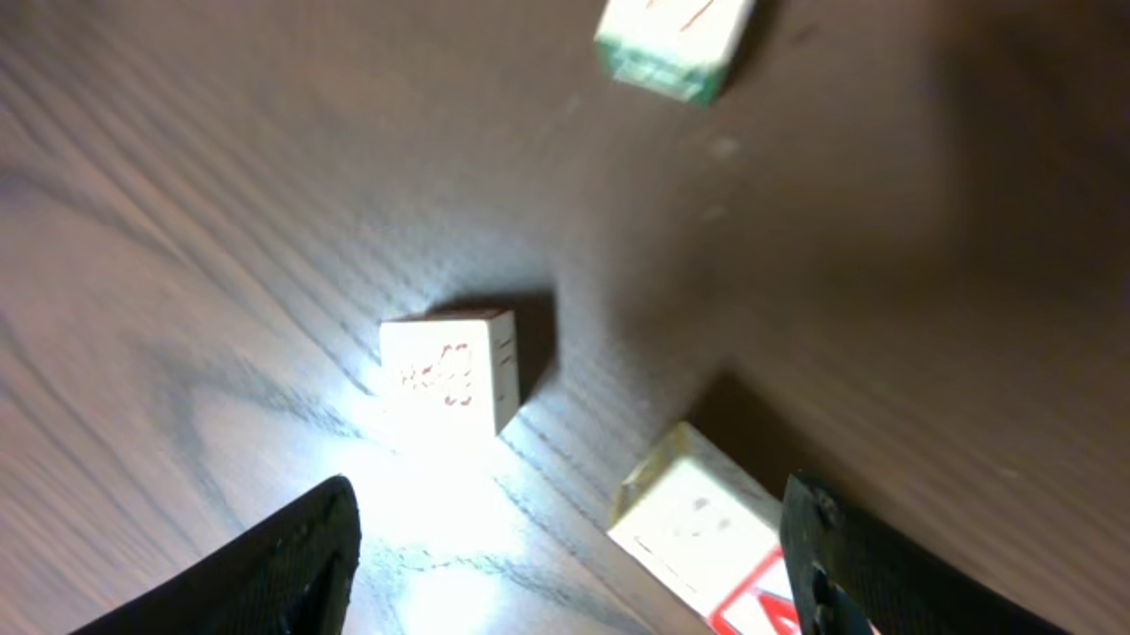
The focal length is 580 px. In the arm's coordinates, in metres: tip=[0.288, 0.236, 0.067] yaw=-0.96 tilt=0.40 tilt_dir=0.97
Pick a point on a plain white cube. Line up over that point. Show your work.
Plain white cube: at (451, 374)
Spot straight below the gripper: (599, 418)
Offset right in the picture ≈ -0.035 m
Offset up in the picture ≈ 0.016 m
Picture right, in the arm's axes = (cos(yaw), sin(yaw)) = (cos(-0.96), sin(-0.96)) = (0.574, -0.819)
Picture up, in the arm's axes = (-sin(yaw), cos(yaw)) = (0.819, 0.574)
Move = offset right × picture right + offset up × picture up = -0.035 × (0.574, -0.819) + 0.016 × (0.819, 0.574) = (-0.007, 0.038) m
Target = tip + move = (0.288, 0.236) + (-0.007, 0.038) = (0.281, 0.274) m
Length of the move = √((-0.007)² + 0.038²) = 0.039 m
Already lined up (within 0.02 m)? 0.039 ≥ 0.02, so no
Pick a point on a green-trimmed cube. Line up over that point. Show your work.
Green-trimmed cube: at (675, 41)
Spot straight below the gripper: (599, 418)
Offset right in the picture ≈ 0.020 m
Offset up in the picture ≈ 0.095 m
Picture right, in the arm's axes = (cos(yaw), sin(yaw)) = (cos(-0.96), sin(-0.96)) = (0.574, -0.819)
Picture up, in the arm's axes = (-sin(yaw), cos(yaw)) = (0.819, 0.574)
Move = offset right × picture right + offset up × picture up = 0.020 × (0.574, -0.819) + 0.095 × (0.819, 0.574) = (0.089, 0.038) m
Target = tip + move = (0.288, 0.236) + (0.089, 0.038) = (0.377, 0.274) m
Length of the move = √(0.089² + 0.038²) = 0.097 m
Already lined up (within 0.02 m)? 0.097 ≥ 0.02, so no
